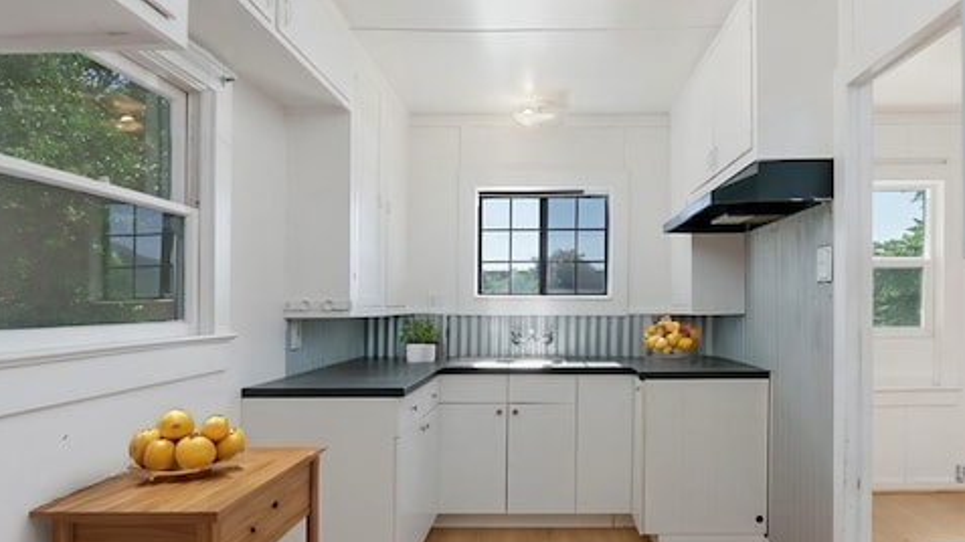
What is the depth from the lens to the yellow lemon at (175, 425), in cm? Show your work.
Opposite edges: (155, 426), (195, 426)
Real size parallel to the image plane: about 10.8 cm
Size in pixels = 195 - 155 = 40 px
Focal length: about 610 px
Distance from the camera = focal length * real size / size in pixels = 610 * 10.8 / 40 = 164.7 cm
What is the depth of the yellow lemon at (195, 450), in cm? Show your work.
Opposite edges: (174, 453), (216, 453)
Real size parallel to the image plane: about 11.4 cm
Size in pixels = 216 - 174 = 42 px
Distance from the camera = focal length * real size / size in pixels = 610 * 11.4 / 42 = 165.6 cm
